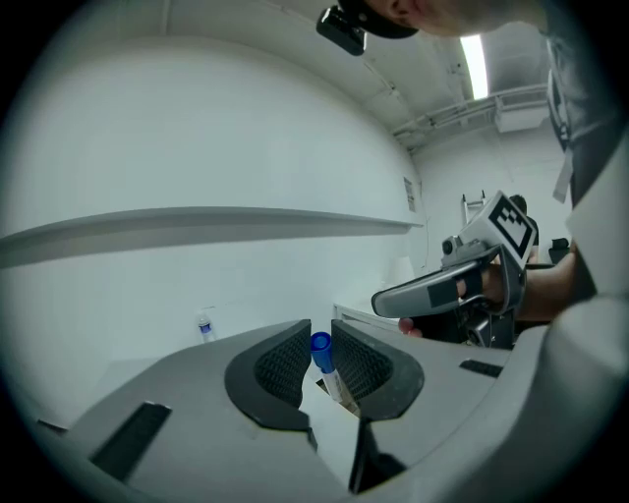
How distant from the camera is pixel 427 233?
2.239 meters

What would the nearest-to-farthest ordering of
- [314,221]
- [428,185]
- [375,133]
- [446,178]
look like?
1. [314,221]
2. [375,133]
3. [446,178]
4. [428,185]

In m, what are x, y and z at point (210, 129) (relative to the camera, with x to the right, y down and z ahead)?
(-0.462, -0.534, 0.458)

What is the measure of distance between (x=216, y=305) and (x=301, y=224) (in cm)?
62.7

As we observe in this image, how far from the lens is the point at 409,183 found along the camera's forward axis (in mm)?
1850

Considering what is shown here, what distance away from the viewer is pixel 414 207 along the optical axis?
1.889 m

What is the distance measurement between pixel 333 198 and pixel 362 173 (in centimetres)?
46.6

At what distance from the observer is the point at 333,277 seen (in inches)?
40.11

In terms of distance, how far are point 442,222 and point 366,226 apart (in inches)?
72.53

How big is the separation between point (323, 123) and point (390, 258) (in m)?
1.418

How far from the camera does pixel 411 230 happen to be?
74.90 inches

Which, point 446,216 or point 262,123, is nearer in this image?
point 262,123

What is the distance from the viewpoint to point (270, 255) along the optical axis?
2.511ft

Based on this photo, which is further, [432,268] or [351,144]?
[432,268]

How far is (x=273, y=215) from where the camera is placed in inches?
30.30

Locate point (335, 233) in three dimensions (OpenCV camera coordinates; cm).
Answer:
(14.0, -12.1, 103.8)

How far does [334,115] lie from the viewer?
958 mm

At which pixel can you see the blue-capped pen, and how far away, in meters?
(323, 355), 0.104 meters
